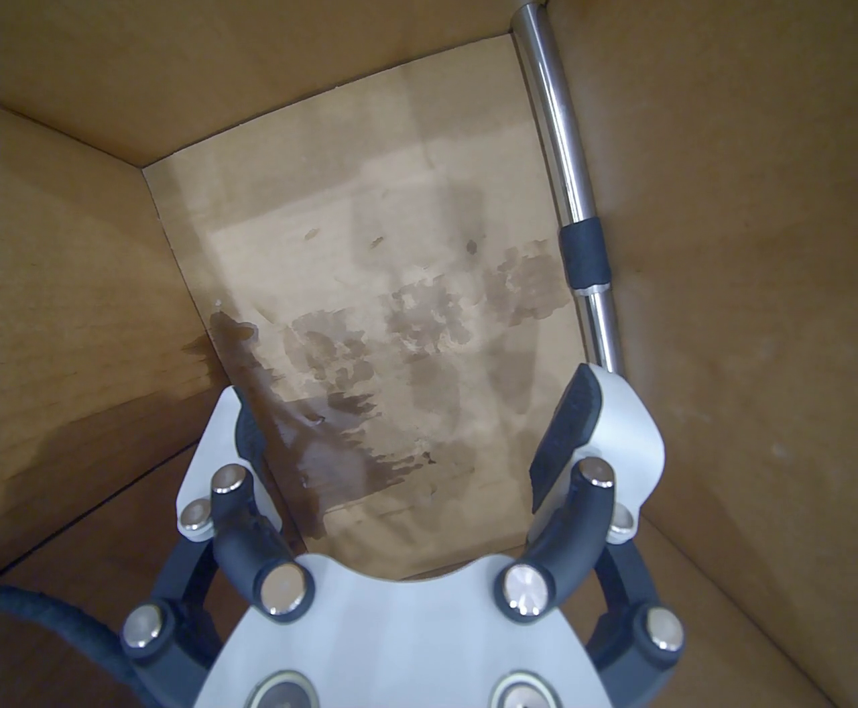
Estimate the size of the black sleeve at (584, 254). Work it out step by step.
True size: about 3.4 cm
Edge pixels: (577, 222), (591, 287)
Apparent size = sqrt((591 - 577)^2 + (287 - 222)^2) = 66 px
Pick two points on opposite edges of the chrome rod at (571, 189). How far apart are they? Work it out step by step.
True size: about 1.8 cm
Edge pixels: (553, 193), (591, 185)
Apparent size = sqrt((591 - 553)^2 + (193 - 185)^2) = 39 px
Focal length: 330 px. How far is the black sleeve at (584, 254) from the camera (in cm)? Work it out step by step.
Distance from the camera = focal length * true size / apparent size = 330 * 3.4 / 66 = 17.0 cm
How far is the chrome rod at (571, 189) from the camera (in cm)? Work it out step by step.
Distance from the camera = focal length * true size / apparent size = 330 * 1.8 / 39 = 15.2 cm
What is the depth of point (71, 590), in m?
0.090
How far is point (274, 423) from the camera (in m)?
0.194
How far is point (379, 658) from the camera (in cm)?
5.0
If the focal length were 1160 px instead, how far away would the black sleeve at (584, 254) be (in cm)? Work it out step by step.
Distance from the camera = focal length * true size / apparent size = 1160 * 3.4 / 66 = 59.8 cm
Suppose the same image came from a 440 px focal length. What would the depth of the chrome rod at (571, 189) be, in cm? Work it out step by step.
Distance from the camera = focal length * true size / apparent size = 440 * 1.8 / 39 = 20.3 cm
